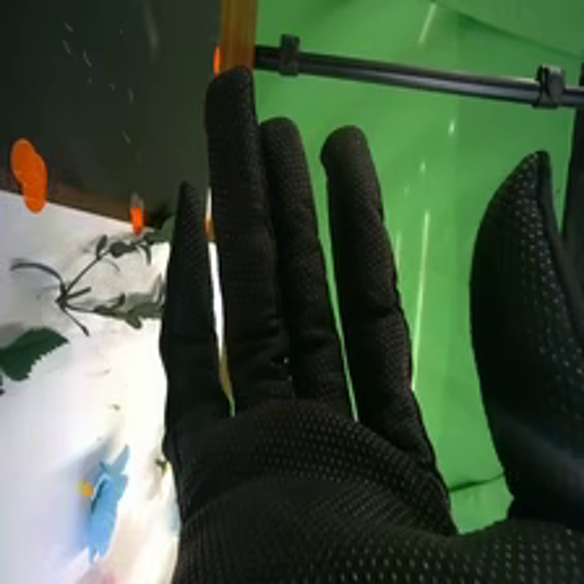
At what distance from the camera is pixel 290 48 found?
557 mm

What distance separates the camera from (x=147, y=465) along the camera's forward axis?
10.93 inches

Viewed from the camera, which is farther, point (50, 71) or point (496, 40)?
point (496, 40)

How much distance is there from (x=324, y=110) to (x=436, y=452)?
0.968m

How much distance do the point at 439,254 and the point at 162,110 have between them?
112.9 cm

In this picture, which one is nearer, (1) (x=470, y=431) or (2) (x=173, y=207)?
(2) (x=173, y=207)

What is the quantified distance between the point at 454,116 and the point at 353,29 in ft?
1.428

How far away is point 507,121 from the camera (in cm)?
111.1

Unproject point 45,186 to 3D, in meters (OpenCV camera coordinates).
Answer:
(-0.143, -0.034, 0.168)

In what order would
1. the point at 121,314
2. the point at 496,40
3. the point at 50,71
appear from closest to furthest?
1. the point at 50,71
2. the point at 121,314
3. the point at 496,40

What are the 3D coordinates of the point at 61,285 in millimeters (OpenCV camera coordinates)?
(-145, -2, 181)

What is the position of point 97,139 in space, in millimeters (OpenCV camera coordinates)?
(-136, -59, 202)

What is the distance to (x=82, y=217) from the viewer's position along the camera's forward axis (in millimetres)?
192

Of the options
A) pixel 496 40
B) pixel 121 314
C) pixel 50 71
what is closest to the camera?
pixel 50 71

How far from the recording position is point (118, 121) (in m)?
0.220

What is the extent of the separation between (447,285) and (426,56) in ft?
1.700

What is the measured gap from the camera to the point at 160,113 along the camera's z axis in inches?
10.62

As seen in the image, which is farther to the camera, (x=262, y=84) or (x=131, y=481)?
(x=262, y=84)

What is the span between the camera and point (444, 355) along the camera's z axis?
4.108ft

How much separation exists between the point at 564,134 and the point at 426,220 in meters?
0.533

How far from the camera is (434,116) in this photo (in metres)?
1.134

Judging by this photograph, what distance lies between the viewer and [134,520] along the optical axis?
26.4 centimetres

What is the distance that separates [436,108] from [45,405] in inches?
49.63
